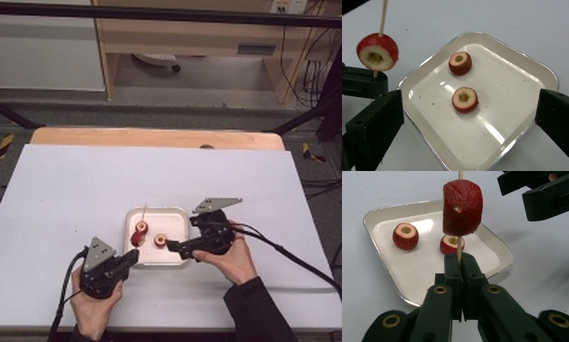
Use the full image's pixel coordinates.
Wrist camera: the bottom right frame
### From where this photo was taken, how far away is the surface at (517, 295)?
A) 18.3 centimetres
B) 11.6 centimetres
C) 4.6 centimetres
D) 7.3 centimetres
A

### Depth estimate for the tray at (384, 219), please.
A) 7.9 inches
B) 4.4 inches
A

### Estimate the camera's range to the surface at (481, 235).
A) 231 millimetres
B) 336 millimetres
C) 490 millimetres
A

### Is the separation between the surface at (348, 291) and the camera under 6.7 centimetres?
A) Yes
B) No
B

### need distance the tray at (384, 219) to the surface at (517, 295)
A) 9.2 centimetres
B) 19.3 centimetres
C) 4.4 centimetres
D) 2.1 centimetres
B

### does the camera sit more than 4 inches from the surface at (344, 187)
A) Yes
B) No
A

